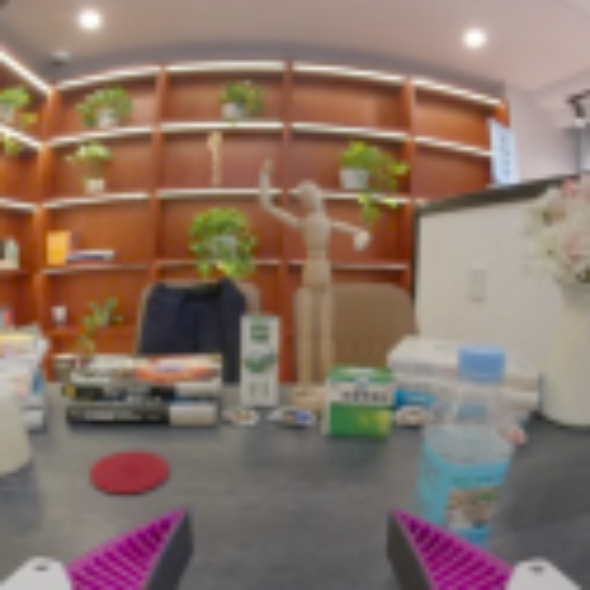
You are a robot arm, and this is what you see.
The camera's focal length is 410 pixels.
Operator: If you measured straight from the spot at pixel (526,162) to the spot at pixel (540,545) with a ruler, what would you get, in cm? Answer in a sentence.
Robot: Between the spot at pixel (526,162) and the spot at pixel (540,545), the distance is 299.5 centimeters.
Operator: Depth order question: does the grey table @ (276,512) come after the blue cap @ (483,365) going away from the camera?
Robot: yes
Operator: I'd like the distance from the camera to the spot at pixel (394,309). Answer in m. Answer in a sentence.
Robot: The estimated depth of the spot at pixel (394,309) from the camera is 1.279 meters.
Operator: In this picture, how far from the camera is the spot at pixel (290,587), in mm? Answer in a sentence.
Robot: Looking through the camera, the spot at pixel (290,587) is about 232 millimeters away.
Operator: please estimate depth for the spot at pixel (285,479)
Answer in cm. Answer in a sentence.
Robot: The distance from the camera to the spot at pixel (285,479) is 39.2 centimeters.
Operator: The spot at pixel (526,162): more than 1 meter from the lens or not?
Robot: yes
